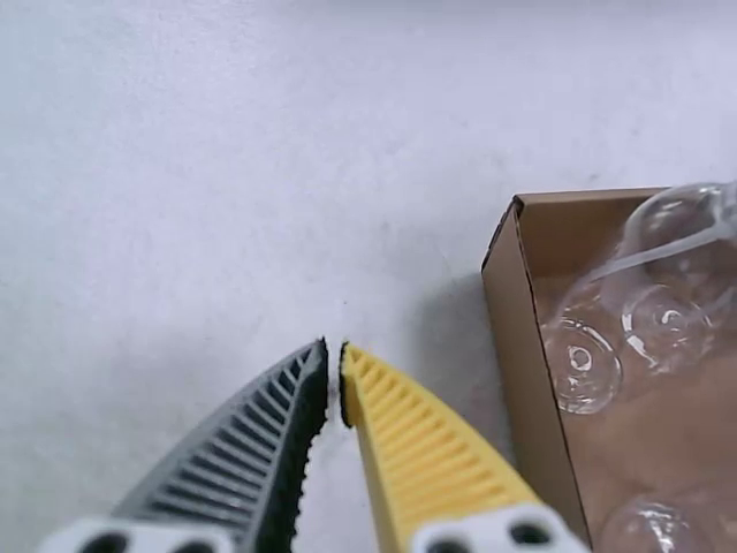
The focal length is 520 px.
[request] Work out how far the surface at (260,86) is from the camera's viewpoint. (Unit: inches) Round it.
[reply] 10 in
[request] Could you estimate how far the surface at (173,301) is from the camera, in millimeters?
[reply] 203 mm
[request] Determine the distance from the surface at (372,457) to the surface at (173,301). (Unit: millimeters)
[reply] 131 mm
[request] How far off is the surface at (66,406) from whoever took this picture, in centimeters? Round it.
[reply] 18 cm
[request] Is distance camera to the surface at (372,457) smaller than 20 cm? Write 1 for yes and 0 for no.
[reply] 1
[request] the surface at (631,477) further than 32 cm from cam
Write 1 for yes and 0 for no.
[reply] 0
